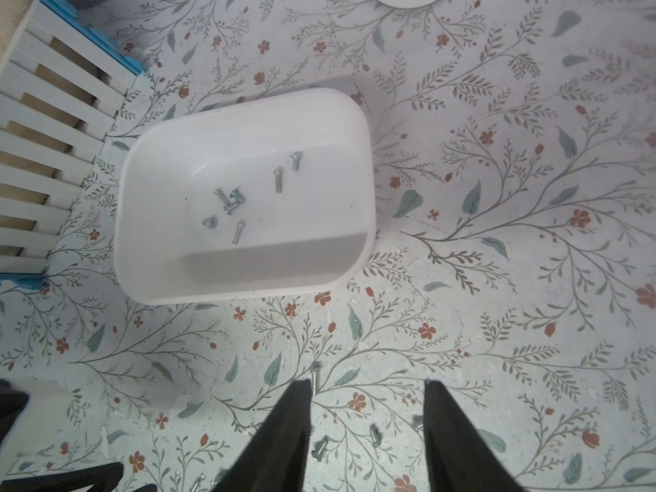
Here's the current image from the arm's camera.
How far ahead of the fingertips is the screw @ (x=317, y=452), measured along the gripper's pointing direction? Projected onto the approach axis, the distance from the fingertips to the screw @ (x=317, y=452) comes to 3.2 in.
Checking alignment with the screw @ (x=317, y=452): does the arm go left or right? To line up with the screw @ (x=317, y=452), the gripper must shift left.
